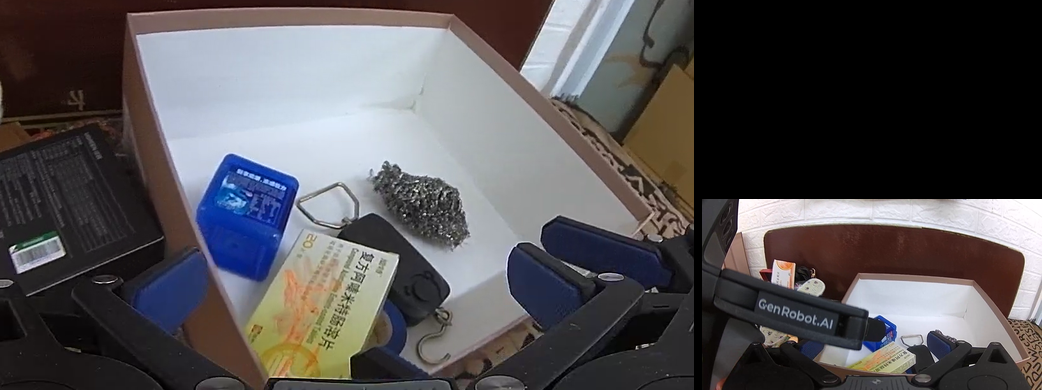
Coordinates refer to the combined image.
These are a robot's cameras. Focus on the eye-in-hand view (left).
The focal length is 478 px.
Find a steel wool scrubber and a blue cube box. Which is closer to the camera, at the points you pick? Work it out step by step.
Steel wool scrubber: at (421, 205), depth ≈ 36.6 cm
Blue cube box: at (245, 214), depth ≈ 27.7 cm
Comparison: 27.7 < 36.6
Answer: blue cube box
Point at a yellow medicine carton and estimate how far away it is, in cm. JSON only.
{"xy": [322, 310], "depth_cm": 26.2}
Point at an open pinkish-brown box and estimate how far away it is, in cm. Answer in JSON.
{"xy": [490, 118], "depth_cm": 43.0}
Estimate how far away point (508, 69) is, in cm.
40.5
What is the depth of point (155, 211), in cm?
24.4
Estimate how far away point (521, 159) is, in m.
0.406
